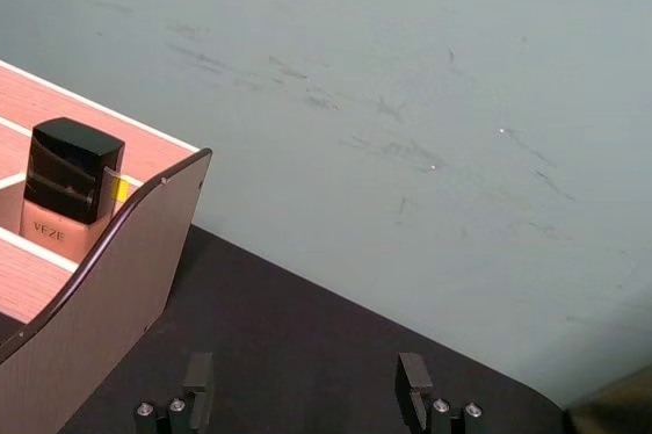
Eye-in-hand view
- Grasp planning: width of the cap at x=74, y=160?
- Somewhere near 4.0 centimeters.
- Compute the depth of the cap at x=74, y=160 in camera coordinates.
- I'd estimate 21.9 centimeters.
